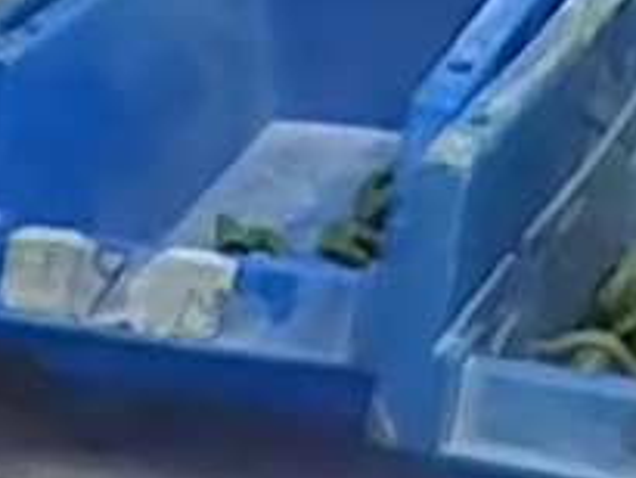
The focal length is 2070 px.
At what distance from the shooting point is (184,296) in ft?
1.534

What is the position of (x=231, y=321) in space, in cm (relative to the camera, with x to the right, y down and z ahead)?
(-1.9, 1.8, 46.4)

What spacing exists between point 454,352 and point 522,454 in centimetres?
2.8

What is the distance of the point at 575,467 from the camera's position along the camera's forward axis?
40.3 cm

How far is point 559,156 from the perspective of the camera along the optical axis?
0.470 m

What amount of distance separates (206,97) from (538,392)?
0.653 feet

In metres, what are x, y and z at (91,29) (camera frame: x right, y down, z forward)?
(-0.057, -0.053, 0.528)

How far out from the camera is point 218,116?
592 millimetres

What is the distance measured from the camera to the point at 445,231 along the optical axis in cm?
42.2

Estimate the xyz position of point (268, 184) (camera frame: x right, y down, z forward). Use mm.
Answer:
(-14, -15, 591)

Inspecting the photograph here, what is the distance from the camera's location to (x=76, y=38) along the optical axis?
1.709 ft

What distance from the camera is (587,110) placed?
0.479m

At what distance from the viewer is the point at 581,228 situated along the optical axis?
0.484 m

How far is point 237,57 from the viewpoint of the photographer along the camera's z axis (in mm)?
597

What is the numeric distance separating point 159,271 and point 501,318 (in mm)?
79
